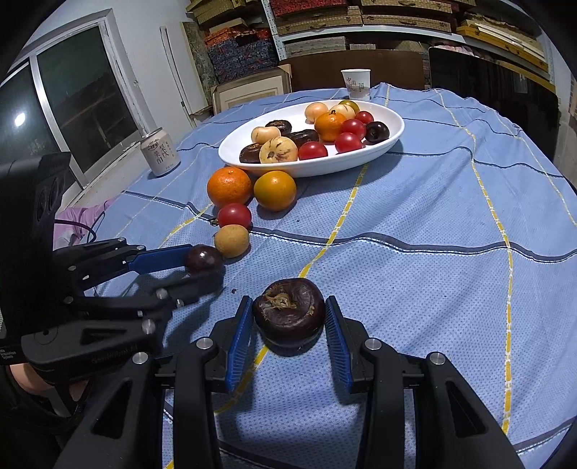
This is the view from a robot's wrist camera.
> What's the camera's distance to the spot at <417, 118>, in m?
0.319 m
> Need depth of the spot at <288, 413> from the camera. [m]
0.091 m
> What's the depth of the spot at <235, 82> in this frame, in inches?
47.9 in
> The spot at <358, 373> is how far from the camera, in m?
0.065 m
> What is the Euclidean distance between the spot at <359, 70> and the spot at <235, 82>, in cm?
123.2 cm
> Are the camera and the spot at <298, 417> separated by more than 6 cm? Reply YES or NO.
YES
